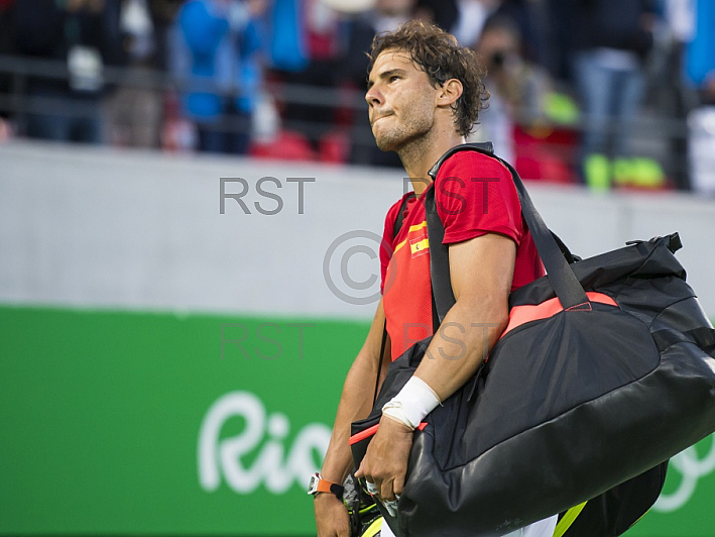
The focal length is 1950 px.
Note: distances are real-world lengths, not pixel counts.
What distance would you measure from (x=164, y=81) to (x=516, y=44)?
359cm

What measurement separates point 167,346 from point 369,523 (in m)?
7.48

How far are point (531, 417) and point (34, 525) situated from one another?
8.48m

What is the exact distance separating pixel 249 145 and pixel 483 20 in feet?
9.33

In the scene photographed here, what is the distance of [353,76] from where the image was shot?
59.7 feet

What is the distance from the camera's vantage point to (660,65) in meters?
19.6

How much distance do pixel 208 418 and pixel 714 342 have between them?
342 inches

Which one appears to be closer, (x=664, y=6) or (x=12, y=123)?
(x=12, y=123)

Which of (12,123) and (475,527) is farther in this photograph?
(12,123)

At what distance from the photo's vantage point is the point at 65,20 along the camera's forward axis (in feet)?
55.4

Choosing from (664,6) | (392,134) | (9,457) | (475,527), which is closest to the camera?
(475,527)

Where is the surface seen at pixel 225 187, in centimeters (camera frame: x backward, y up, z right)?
(-1669, 69, -113)

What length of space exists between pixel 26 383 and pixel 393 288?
24.2 feet

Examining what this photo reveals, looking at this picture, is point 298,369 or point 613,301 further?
point 298,369

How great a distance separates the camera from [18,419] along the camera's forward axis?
12.8 m

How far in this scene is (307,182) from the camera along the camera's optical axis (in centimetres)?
1744

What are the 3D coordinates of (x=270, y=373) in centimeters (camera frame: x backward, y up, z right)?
(-1364, -74, -61)

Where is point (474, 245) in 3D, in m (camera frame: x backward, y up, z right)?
(-5.20, 0.06, 0.31)

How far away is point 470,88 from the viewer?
244 inches

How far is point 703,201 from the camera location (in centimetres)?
1875

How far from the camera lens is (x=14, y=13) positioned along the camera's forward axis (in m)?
16.8

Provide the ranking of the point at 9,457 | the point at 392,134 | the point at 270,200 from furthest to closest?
the point at 270,200
the point at 9,457
the point at 392,134

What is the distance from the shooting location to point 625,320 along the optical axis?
4906mm
